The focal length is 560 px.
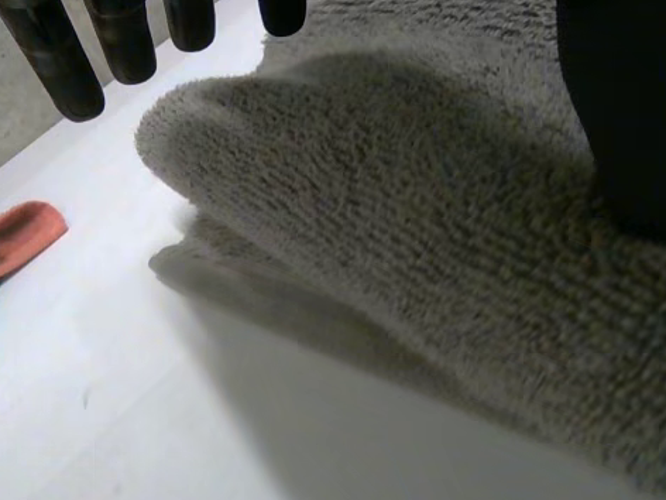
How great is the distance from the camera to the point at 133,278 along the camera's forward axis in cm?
24.5

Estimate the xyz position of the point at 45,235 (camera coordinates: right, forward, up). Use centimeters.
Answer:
(-17.4, 32.4, 0.9)

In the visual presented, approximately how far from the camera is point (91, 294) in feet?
0.827

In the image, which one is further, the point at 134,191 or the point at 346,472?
the point at 134,191

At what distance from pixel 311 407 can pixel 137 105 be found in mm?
393

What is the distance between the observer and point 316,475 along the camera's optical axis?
0.140m

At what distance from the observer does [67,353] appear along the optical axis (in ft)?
0.735

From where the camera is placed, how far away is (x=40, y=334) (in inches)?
9.75

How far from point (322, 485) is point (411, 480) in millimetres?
22

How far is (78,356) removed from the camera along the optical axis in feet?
0.720

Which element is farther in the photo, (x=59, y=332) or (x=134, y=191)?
(x=134, y=191)

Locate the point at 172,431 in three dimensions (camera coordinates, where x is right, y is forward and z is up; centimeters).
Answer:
(-4.9, 16.8, -5.6)

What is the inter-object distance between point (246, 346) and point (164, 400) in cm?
3.2

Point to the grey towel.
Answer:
(411, 213)

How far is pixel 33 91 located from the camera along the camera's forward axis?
59.9cm

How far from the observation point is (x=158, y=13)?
64.3 cm

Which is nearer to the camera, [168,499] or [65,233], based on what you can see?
[168,499]

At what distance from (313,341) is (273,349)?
0.014 meters
